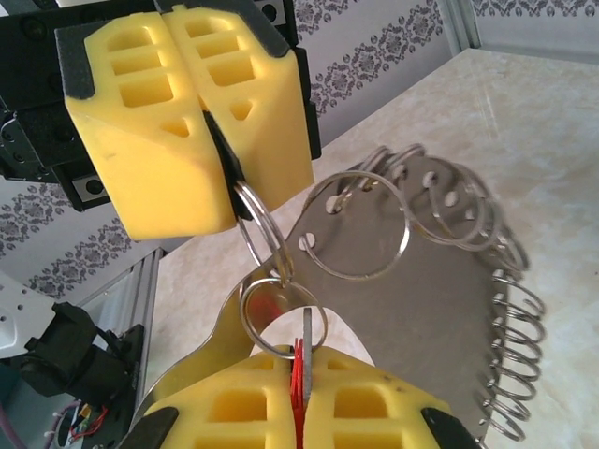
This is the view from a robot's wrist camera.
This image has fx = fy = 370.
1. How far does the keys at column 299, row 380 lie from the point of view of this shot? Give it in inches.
2.9 in
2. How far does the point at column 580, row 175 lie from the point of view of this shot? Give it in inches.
14.0 in
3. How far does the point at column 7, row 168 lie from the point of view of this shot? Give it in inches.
8.6 in
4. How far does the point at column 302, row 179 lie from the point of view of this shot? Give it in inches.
3.5 in
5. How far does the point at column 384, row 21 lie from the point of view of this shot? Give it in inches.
25.9 in
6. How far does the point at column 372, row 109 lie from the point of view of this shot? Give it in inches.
28.8 in
